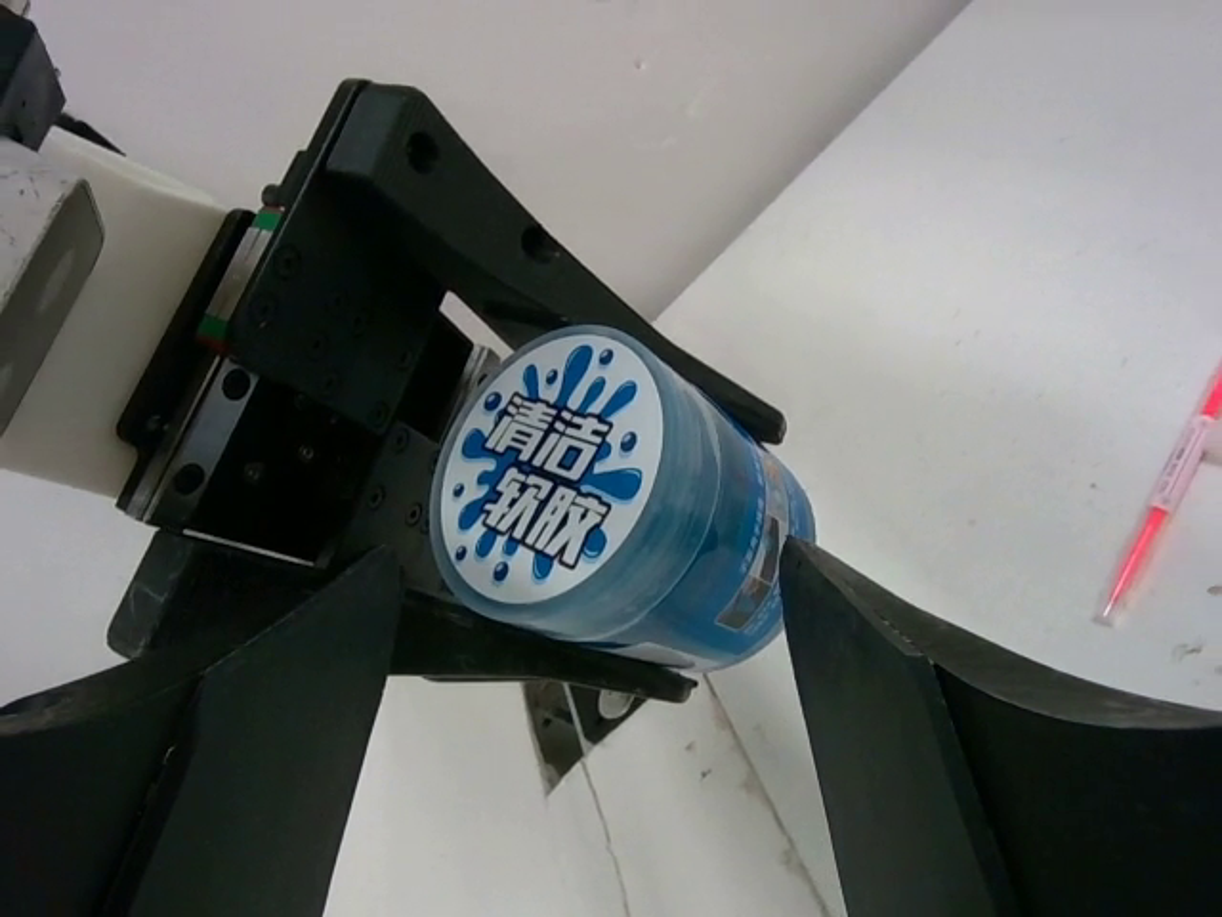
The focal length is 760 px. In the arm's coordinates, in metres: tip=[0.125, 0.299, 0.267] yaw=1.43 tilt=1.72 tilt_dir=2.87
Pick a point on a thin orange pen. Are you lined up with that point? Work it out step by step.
Thin orange pen: at (1180, 467)
Spot straight below the gripper: (588, 561)
Offset right in the picture ≈ 0.127 m
Offset up in the picture ≈ 0.145 m
Picture right, in the arm's axes = (cos(yaw), sin(yaw)) = (cos(1.43), sin(1.43)) = (0.140, 0.990)
Picture up, in the arm's axes = (-sin(yaw), cos(yaw)) = (-0.990, 0.140)
Move = offset right · picture right + offset up · picture up = 0.127 · (0.140, 0.990) + 0.145 · (-0.990, 0.140) = (-0.126, 0.146) m
New position = tip + move = (0.125, 0.299) + (-0.126, 0.146) = (-0.001, 0.445) m
Length of the move = √((-0.126)² + 0.146²) = 0.193 m
Lined up (within 0.02 m)? 0.193 ≥ 0.02, so no
